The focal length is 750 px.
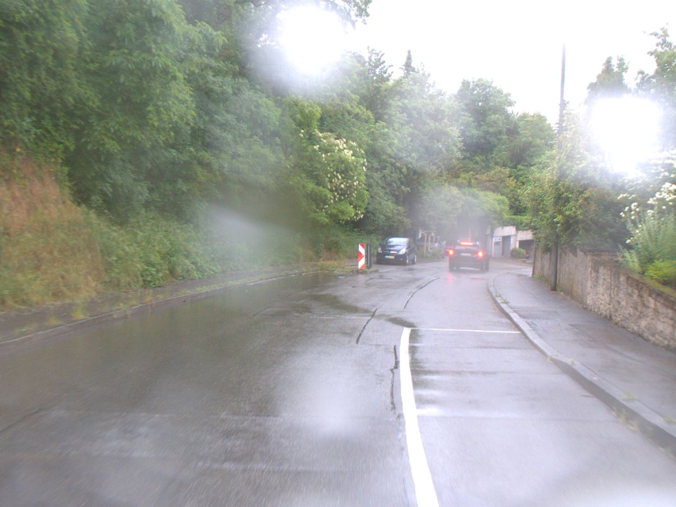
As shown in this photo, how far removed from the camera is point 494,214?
72.1 meters

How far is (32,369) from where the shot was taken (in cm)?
1381

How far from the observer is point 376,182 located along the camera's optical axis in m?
45.5

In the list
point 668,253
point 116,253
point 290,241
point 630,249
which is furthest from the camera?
point 290,241

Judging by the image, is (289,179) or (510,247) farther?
(510,247)

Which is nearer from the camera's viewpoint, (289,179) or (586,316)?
(586,316)

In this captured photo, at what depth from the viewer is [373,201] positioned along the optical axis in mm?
42570

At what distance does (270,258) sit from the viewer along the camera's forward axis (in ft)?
94.9

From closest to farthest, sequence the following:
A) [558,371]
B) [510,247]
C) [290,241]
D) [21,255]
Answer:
[558,371] → [21,255] → [290,241] → [510,247]

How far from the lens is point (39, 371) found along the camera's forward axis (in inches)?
567

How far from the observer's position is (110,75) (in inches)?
684

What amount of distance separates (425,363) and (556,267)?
494 inches

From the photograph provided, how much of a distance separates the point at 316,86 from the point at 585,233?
26.1 m

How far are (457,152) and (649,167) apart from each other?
59450mm

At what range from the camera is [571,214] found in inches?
649

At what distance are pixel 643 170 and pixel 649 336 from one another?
613cm

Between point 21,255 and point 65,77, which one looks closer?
point 21,255

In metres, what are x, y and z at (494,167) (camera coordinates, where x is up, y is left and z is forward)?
(8.73, -16.61, 79.72)

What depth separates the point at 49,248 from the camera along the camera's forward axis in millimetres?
14902

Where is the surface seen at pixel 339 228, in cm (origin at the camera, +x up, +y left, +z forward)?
(140, -11, 4451)

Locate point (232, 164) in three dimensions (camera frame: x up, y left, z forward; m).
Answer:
(3.11, 3.91, 27.73)

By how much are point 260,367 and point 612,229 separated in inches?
354

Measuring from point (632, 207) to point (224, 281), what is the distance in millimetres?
11232
